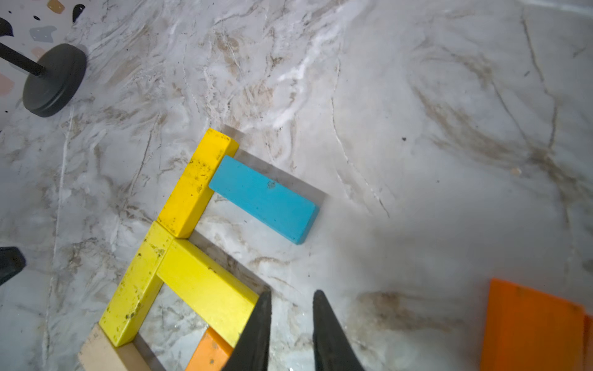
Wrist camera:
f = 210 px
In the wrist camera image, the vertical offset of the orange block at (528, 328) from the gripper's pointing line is 12 mm down.
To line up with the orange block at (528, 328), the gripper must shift right.
